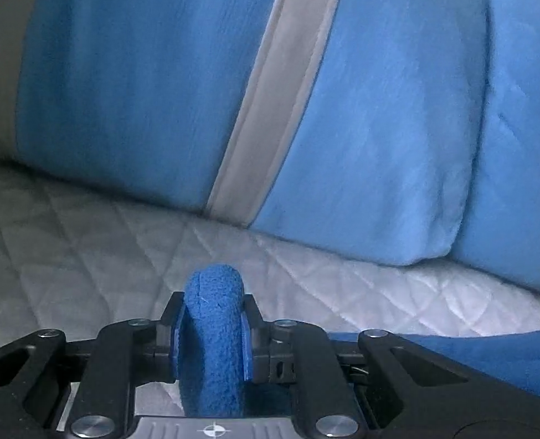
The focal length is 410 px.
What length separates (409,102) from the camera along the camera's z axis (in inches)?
11.24

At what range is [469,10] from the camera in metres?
0.29

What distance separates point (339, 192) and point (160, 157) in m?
0.13

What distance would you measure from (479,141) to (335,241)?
6.52 inches

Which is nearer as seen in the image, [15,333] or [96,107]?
[15,333]

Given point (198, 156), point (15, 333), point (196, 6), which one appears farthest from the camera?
point (198, 156)

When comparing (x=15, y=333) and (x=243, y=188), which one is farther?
(x=243, y=188)

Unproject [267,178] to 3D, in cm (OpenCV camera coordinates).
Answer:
(-0.1, -2.9, 29.7)

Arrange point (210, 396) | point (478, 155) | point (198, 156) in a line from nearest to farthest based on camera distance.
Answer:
point (210, 396) → point (198, 156) → point (478, 155)

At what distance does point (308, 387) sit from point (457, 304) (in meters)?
0.30

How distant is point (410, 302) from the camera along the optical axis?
31.5 centimetres

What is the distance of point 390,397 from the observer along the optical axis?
0.245ft

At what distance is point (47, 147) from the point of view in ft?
0.88

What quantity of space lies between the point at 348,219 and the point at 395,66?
0.400 ft

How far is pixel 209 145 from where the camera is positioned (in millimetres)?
279

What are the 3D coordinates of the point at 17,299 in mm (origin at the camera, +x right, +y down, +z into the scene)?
(-149, 49, 208)

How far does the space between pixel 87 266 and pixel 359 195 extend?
7.94 inches

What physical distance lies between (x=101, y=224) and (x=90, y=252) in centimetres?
3.1

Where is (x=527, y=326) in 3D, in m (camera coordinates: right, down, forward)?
(0.255, 0.103, 0.333)

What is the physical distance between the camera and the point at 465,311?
1.058ft

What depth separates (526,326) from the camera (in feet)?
1.09

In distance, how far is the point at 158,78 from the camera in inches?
10.01

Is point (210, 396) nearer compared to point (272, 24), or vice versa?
point (210, 396)
